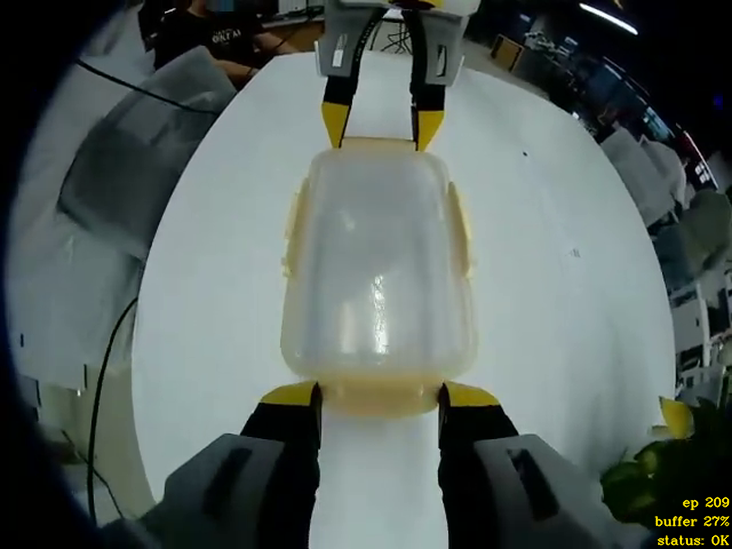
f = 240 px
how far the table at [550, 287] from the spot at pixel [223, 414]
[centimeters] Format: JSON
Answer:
{"result_cm": 39.3}
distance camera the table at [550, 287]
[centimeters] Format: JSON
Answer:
{"result_cm": 25.0}
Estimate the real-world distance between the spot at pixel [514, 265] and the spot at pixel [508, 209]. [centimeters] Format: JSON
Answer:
{"result_cm": 8.7}
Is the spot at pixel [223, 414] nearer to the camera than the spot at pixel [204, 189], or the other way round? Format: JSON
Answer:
{"result": "spot at pixel [223, 414]"}
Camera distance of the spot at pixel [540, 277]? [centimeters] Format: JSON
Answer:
{"result_cm": 25.3}
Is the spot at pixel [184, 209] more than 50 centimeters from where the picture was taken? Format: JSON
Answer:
{"result": false}
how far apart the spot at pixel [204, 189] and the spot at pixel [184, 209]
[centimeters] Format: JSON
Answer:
{"result_cm": 3.9}
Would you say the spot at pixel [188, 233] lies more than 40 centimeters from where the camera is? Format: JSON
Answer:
{"result": false}
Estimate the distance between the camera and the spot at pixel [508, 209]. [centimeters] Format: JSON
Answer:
{"result_cm": 28.6}
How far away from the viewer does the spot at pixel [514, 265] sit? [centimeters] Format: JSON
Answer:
{"result_cm": 25.4}
